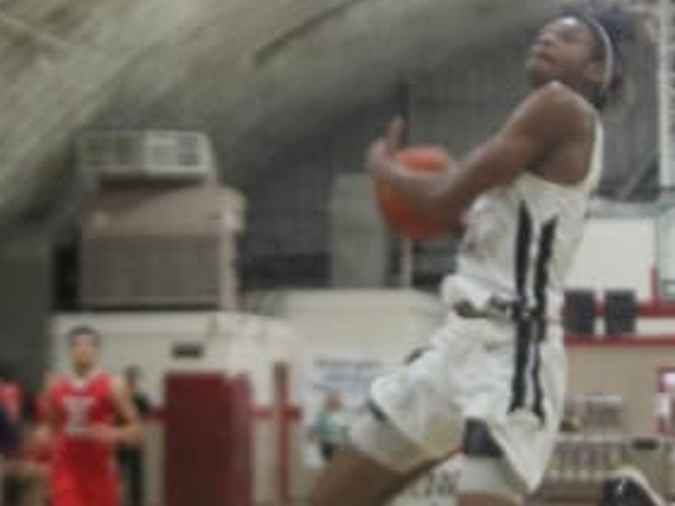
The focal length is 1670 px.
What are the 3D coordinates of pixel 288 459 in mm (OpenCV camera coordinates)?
(-616, 2561, 20843)

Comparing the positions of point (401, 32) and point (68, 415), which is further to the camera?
point (401, 32)

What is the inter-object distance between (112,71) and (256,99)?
3.20m

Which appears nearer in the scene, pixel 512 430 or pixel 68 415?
pixel 512 430

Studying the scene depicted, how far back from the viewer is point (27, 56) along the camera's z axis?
1595 centimetres

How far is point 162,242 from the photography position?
63.3 ft

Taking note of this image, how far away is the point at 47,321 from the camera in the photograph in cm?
1913

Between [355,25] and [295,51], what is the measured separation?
77cm

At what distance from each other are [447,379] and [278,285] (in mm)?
17940

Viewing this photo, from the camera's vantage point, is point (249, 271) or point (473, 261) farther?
point (249, 271)

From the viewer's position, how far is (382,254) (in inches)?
859

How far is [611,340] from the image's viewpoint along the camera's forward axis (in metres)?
18.4

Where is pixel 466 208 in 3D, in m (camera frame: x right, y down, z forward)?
(0.33, -0.11, 4.28)

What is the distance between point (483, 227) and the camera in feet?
14.6

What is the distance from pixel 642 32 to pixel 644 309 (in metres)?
3.21

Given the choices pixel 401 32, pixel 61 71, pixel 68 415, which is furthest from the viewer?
pixel 401 32

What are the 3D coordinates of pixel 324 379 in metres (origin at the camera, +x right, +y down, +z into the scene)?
(-0.17, 1.60, 21.16)

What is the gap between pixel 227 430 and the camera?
1909 cm

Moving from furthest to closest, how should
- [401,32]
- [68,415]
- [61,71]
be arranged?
1. [401,32]
2. [61,71]
3. [68,415]

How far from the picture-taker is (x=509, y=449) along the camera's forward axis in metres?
4.35

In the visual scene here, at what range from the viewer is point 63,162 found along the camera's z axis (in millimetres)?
18804

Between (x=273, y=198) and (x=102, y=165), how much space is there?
4.39m

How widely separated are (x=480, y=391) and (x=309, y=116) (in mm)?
17784
